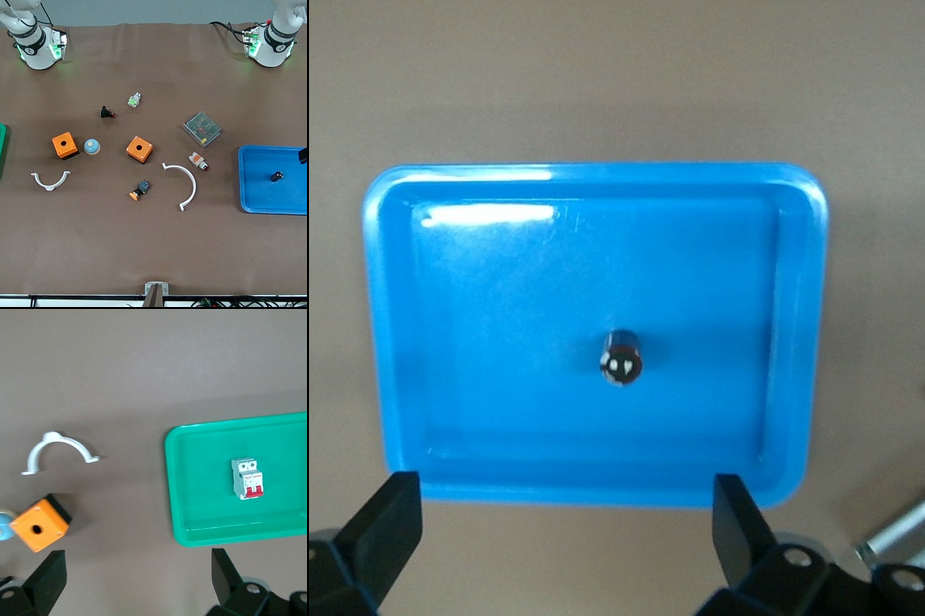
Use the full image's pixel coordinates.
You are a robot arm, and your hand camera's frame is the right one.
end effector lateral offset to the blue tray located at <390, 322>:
14.8 centimeters to the left
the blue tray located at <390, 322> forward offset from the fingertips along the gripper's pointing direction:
21.7 centimeters
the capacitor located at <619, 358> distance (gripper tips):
19.2 centimeters
